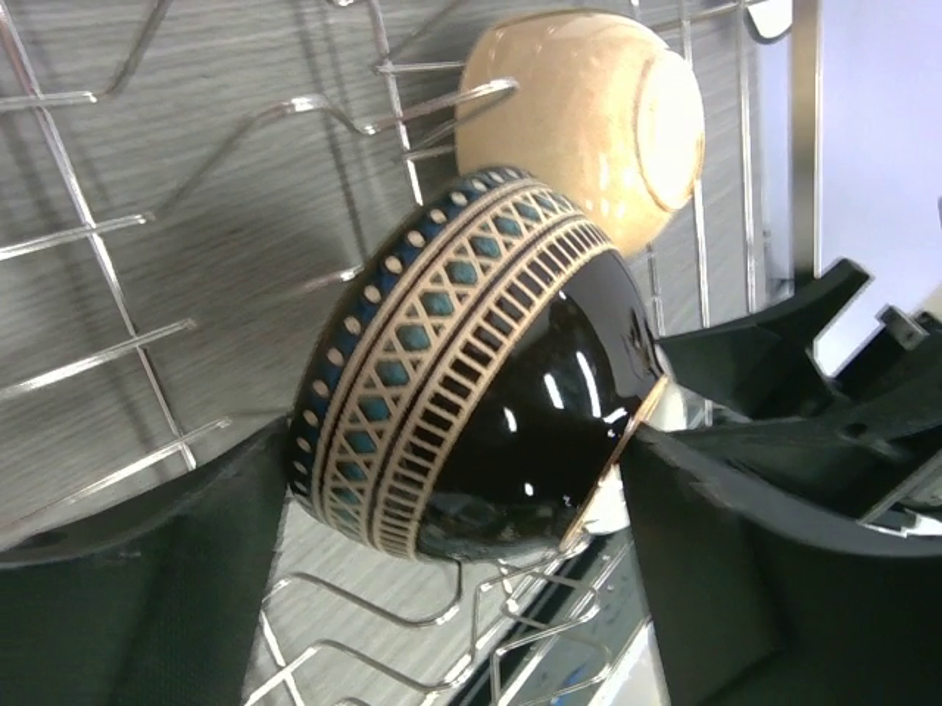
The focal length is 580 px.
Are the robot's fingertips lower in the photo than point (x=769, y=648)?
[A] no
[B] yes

A

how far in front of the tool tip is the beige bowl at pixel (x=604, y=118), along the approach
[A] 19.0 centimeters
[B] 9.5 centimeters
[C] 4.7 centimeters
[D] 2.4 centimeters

B

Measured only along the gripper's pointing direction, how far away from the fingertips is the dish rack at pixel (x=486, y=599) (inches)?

0.7 inches.

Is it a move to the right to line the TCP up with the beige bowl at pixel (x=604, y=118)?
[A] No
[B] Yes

B

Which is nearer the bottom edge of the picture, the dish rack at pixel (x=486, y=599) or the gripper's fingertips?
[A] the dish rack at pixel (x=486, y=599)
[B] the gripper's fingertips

A

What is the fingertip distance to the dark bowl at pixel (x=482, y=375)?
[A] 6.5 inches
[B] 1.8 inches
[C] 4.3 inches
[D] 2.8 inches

B

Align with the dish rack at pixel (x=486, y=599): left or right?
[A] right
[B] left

A

